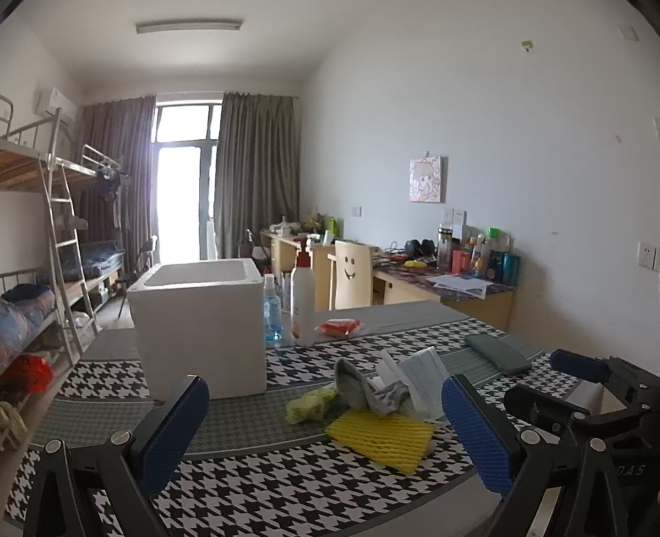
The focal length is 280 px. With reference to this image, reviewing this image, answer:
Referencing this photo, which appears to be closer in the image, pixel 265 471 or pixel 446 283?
pixel 265 471

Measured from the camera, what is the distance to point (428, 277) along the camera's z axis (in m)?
1.191

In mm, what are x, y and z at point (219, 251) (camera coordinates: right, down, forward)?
(-1503, -244, 3637)

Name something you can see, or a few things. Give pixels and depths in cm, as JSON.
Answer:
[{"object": "worktop", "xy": [276, 494], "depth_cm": 19.6}, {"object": "small blue spray bottle", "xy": [272, 312], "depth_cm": 52.0}]

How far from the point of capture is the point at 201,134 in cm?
342.8

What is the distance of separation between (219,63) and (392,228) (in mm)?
3236

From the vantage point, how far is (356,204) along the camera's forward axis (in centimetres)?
254.9

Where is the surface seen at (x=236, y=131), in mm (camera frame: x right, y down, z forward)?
(-1283, -1927, 3455)

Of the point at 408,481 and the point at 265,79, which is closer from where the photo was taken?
the point at 408,481

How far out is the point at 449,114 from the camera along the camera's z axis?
1455 mm

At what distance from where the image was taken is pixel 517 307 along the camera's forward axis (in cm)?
115.1

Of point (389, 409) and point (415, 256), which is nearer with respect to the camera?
point (389, 409)

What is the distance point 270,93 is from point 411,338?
13.703 ft

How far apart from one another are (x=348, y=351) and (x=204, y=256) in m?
3.726

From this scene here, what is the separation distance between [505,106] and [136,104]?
164.50 inches

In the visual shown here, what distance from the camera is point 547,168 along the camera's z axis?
3.137 ft

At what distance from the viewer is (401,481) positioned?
21.5 cm

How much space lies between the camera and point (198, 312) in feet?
0.995
